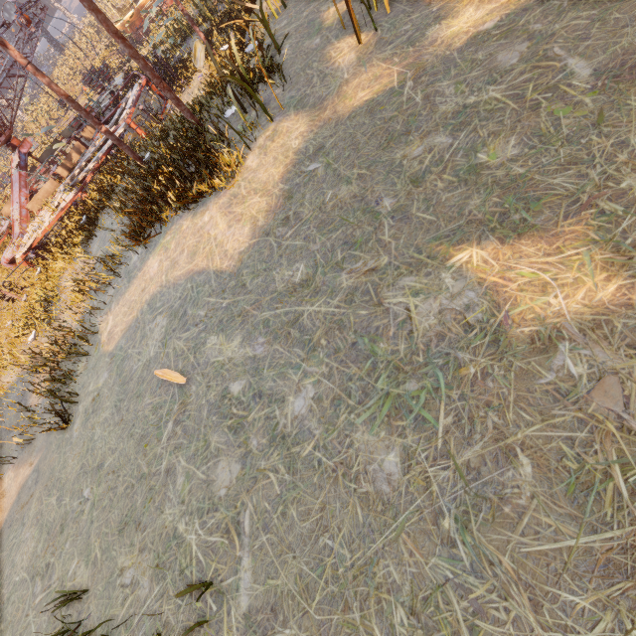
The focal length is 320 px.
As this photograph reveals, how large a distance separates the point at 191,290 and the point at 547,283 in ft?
13.6

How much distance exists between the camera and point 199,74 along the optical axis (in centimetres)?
1142

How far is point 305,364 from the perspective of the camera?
2.89 m

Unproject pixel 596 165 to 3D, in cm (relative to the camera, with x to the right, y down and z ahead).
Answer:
(202, -111, 231)

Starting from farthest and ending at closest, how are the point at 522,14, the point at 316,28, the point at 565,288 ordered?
the point at 316,28 > the point at 522,14 > the point at 565,288

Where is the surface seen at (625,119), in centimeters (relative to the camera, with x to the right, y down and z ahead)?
(227, -146, 235)

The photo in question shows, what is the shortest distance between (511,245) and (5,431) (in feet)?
32.4

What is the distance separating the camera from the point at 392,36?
4.68 m

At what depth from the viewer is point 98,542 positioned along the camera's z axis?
133 inches

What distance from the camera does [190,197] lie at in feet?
16.8

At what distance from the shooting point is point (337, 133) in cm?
430

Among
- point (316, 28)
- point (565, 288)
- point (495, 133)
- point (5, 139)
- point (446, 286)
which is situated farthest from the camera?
point (5, 139)

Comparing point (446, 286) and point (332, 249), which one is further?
point (332, 249)

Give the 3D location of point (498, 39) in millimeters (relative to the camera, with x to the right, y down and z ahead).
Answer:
(1985, -3068, 3500)

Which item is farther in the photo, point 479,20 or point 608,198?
point 479,20

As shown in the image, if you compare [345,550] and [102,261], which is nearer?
[345,550]

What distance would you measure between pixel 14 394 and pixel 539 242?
1036 cm

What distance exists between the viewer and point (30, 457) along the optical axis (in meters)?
5.66

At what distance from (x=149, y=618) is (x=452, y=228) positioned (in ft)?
13.5

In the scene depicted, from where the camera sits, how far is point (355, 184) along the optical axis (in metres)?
3.65

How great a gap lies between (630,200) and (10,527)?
27.0 feet

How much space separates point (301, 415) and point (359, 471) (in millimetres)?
665

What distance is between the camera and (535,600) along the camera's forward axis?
5.07 feet
